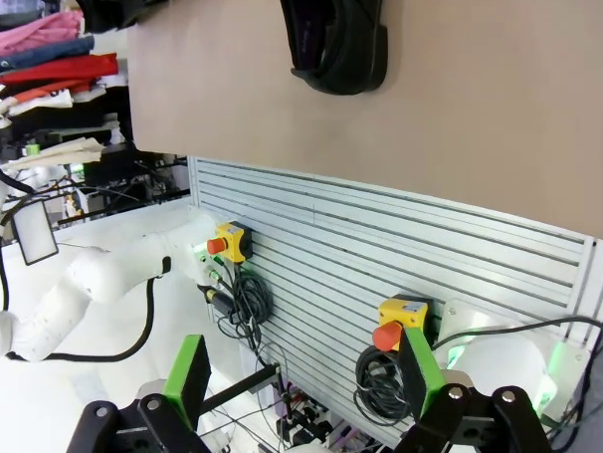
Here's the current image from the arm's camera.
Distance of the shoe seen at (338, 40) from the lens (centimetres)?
Close to 30 cm.
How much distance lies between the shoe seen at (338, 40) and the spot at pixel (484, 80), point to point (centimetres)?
roughly 14 cm
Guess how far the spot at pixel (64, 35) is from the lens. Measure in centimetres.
Somewhere near 148 cm.
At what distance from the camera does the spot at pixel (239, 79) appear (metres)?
0.54 m from the camera.
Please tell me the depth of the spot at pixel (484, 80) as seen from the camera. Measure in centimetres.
It's 28 cm away.
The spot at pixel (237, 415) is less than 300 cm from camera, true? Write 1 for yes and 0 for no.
1
